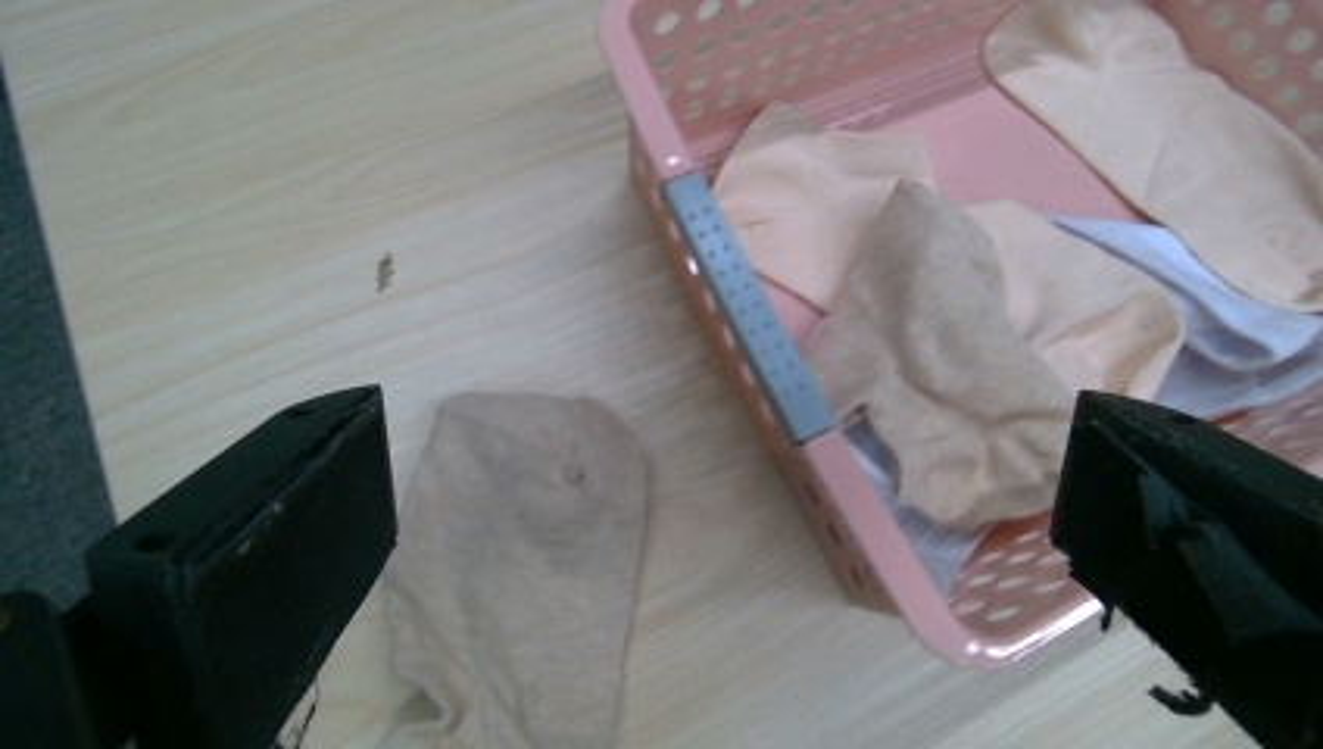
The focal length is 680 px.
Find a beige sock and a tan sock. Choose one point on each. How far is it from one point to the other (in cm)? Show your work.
Beige sock: at (513, 569), depth ≈ 23.5 cm
Tan sock: at (925, 363), depth ≈ 22.5 cm
Gap in the image plane ≈ 15.7 cm
Depth gap = 23.5 − 22.5 = 1.0 cm
Total distance = √(gap in the image plane² + depth gap²) = √(15.7² + 1.0²) = 15.7 cm
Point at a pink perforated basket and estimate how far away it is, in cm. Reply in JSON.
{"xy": [868, 60], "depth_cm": 28.4}
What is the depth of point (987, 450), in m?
0.226
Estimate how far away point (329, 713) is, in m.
0.219
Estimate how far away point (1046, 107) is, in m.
0.298
